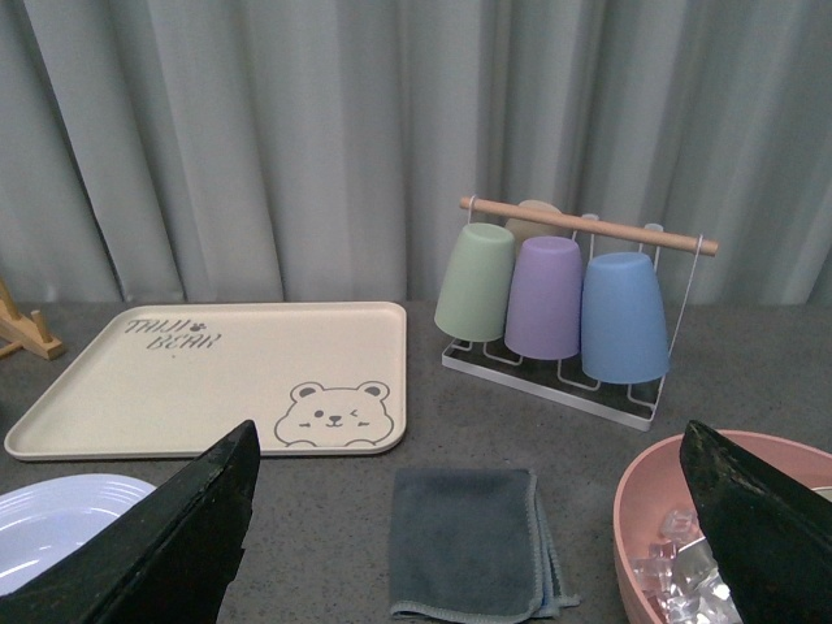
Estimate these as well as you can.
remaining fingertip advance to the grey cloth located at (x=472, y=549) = 17 centimeters
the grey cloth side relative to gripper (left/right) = right
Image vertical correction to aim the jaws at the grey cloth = down
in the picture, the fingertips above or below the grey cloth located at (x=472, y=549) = above
